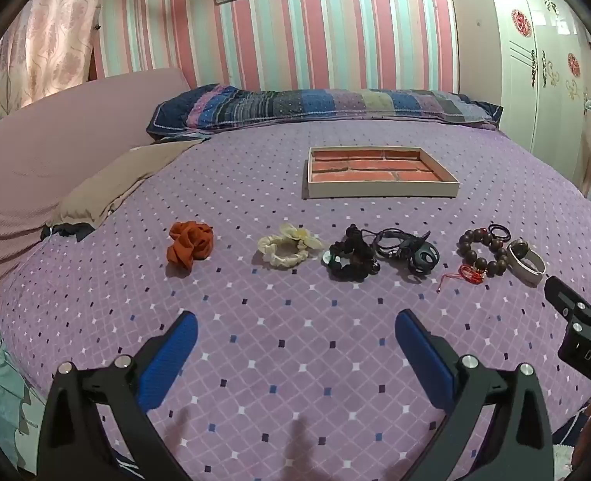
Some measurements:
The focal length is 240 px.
**Question:** Distance from pixel 208,156 to pixel 247,131 (m)?
**Answer:** That's roughly 0.370 m.

**Question:** Distance from pixel 171,307 to pixel 199,46 (m)?
**Answer:** That's roughly 2.079 m.

**Question:** Distance from pixel 107,362 to pixel 377,404 (m)?
**Answer:** That's roughly 0.322 m.

**Question:** Which one is closer up, pixel 199,46 or pixel 171,307?
**Answer:** Pixel 171,307 sits closer.

**Question:** Estimate the distance from the camera to pixel 168,81. In m, please.
**Answer:** Around 1.311 m.

